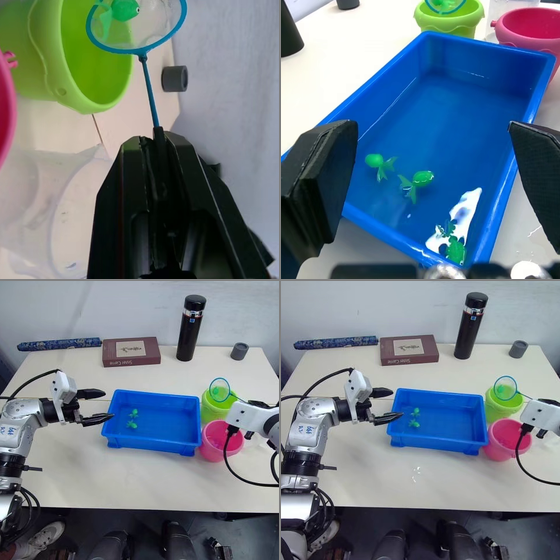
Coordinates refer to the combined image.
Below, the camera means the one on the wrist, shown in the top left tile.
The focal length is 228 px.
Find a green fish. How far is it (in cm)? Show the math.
Location: (123, 8)
Opposite edges: (100, 21), (138, 13)
Size in pixels = √((138 − 100)² + (21 − 13)²) = 39 px
True size ≈ 2.8 cm
Distance from the camera = focal length × true size / size in pixels = 228 × 2.8 / 39 = 16.4 cm
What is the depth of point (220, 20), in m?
0.563
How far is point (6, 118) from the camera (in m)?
0.129
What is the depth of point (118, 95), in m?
0.217
